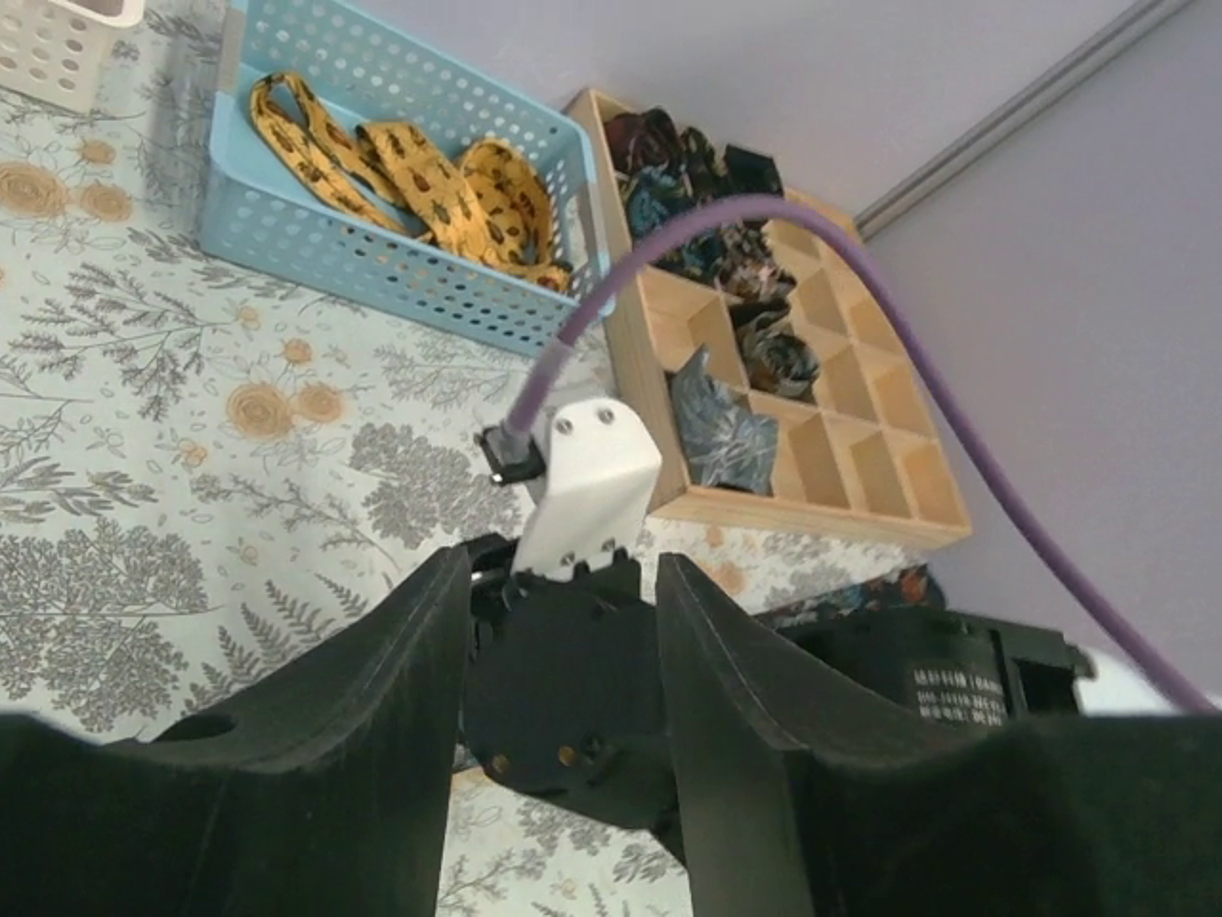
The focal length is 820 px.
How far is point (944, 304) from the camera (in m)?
1.005
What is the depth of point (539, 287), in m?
0.581
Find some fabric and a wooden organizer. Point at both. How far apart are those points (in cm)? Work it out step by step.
Fabric: at (482, 205), depth ≈ 70.0 cm
Wooden organizer: at (835, 434), depth ≈ 87.2 cm
Difference in the image plane ≈ 40.2 cm
Depth difference = 87.2 - 70.0 = 17.2 cm
Distance = √(difference in the image plane² + depth difference²) = √(40.2² + 17.2²) = 43.7 cm
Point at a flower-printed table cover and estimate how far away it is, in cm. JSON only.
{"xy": [121, 459], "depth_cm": 44.3}
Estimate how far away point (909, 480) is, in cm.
94.2
